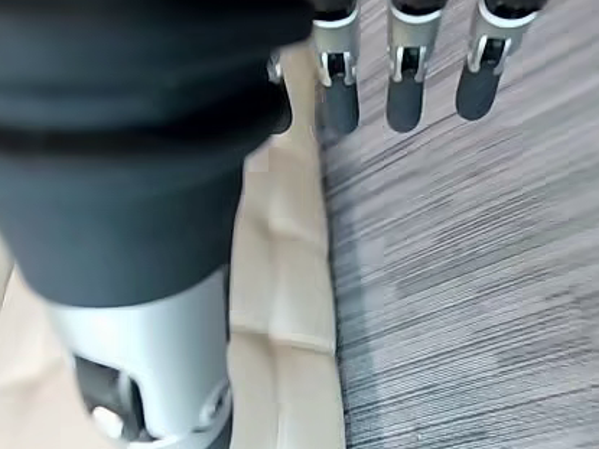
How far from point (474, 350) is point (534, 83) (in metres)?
0.455

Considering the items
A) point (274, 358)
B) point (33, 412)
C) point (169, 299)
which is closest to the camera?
point (169, 299)

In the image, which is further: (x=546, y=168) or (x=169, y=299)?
(x=546, y=168)

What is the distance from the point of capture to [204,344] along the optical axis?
0.075 m

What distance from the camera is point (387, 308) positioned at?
75.2 centimetres

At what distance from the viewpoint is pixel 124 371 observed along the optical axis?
0.235 ft

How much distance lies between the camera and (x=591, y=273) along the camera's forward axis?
59.9cm

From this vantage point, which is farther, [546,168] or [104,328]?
[546,168]

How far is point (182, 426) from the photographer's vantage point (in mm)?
82

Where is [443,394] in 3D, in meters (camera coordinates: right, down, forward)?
(0.206, 0.243, 0.649)

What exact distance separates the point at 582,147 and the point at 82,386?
76.1 cm

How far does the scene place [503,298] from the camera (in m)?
0.652

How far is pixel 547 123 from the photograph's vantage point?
71.1 centimetres

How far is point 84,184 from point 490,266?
706mm

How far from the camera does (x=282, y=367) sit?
680mm

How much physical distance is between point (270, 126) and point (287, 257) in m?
0.744

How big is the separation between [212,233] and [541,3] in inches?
3.84

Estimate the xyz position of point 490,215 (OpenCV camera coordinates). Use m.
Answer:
(0.302, -0.014, 0.710)

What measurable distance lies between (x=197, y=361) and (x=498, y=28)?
0.110m

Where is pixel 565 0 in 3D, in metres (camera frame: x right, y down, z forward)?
(0.463, -0.390, 0.775)

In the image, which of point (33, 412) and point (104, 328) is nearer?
point (104, 328)

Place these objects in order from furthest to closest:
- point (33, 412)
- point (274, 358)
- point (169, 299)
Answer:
point (274, 358)
point (33, 412)
point (169, 299)

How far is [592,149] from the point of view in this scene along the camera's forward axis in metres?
0.657
